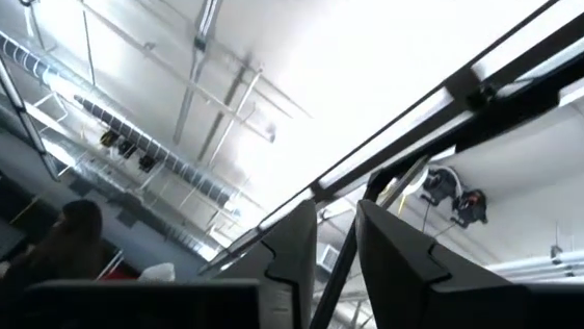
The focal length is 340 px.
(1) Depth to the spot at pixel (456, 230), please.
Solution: 104.9in
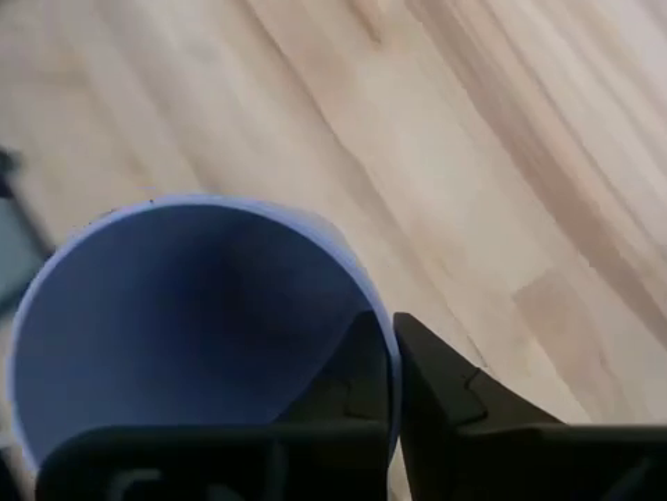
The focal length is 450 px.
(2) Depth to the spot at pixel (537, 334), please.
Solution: 14.8in
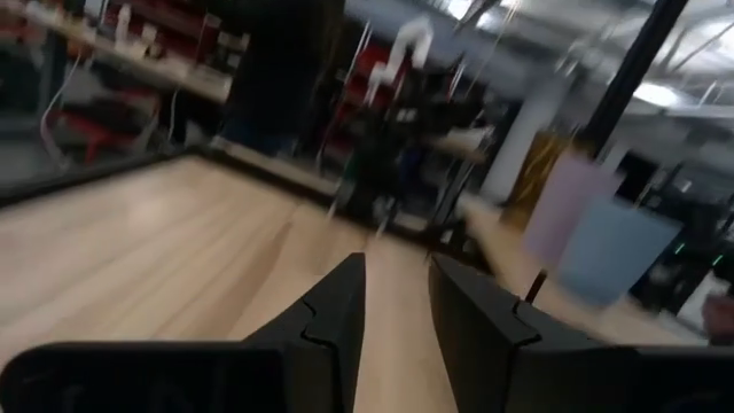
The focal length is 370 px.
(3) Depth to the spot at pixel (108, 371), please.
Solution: 1.4in
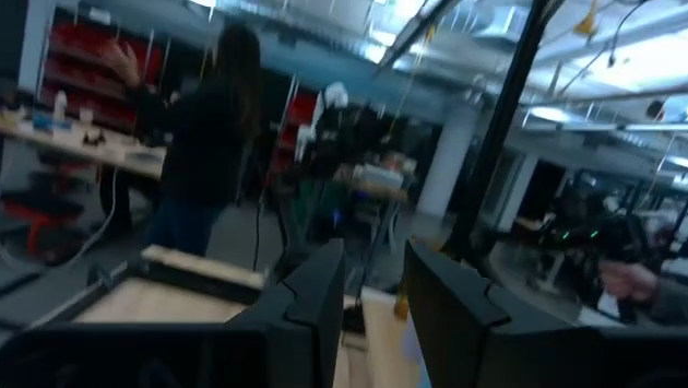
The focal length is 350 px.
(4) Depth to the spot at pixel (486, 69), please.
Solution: 155.3in
